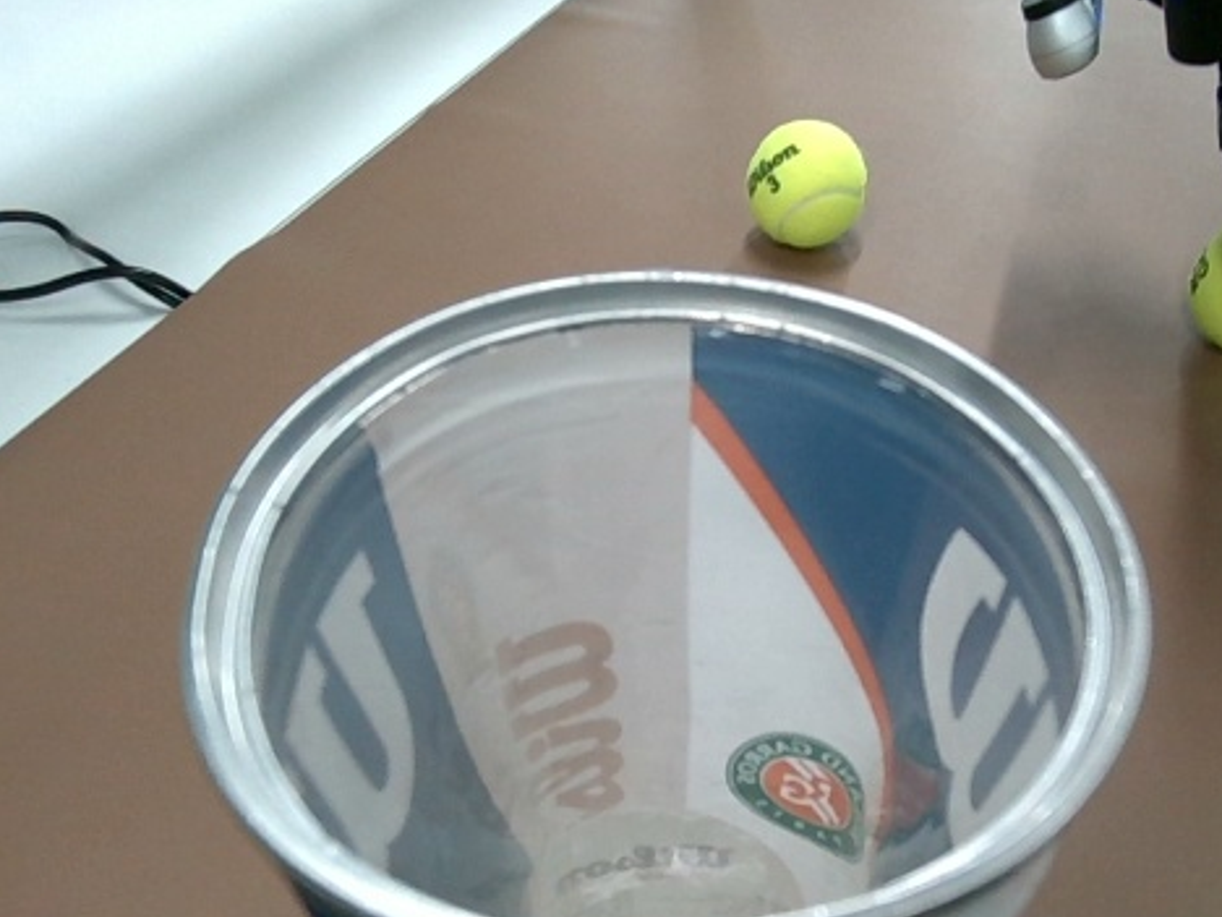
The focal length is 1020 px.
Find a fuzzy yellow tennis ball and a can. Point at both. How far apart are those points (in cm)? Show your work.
Fuzzy yellow tennis ball: pixel (805, 184), depth ~ 54.1 cm
Can: pixel (672, 630), depth ~ 14.0 cm
Gap across the image ~ 22.0 cm
Depth gap = 54.1 - 14.0 = 40.1 cm
Straight-line distance = sqrt(gap across the image**2 + depth gap**2) = sqrt(22.0**2 + 40.1**2) = 45.7 cm
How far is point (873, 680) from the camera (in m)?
0.133
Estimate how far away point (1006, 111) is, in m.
0.705
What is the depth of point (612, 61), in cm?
75.4
